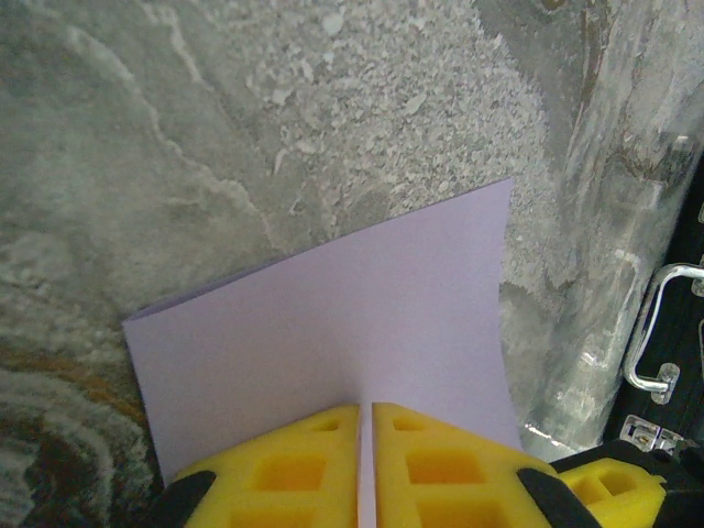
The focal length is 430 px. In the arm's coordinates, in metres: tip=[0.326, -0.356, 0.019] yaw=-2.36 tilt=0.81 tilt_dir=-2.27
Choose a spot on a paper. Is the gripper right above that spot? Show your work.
Paper: pixel (382, 314)
Spot straight below the gripper: (355, 421)
Offset right in the picture ≈ 0.006 m
Offset up in the picture ≈ 0.025 m
Picture right, in the arm's axes = (cos(yaw), sin(yaw)) = (cos(-2.36), sin(-2.36)) = (-0.710, -0.704)
Picture up, in the arm's axes = (-sin(yaw), cos(yaw)) = (0.704, -0.710)
Move = offset right × picture right + offset up × picture up = 0.006 × (-0.710, -0.704) + 0.025 × (0.704, -0.710) = (0.013, -0.022) m
Goal = tip + move = (0.326, -0.356) + (0.013, -0.022) = (0.339, -0.378) m
Length of the move = √(0.013² + (-0.022)²) = 0.026 m
Lined up (within 0.02 m)? 0.026 ≥ 0.02, so no
